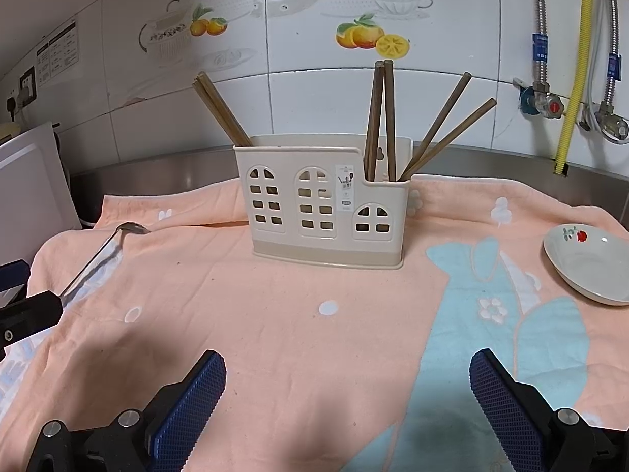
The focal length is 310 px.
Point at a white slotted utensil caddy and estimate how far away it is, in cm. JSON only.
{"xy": [313, 208], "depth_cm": 33.4}
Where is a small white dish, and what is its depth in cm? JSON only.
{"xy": [599, 263], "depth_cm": 34.1}
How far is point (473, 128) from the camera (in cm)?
40.0
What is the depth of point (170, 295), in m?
0.326
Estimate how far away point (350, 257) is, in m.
0.363
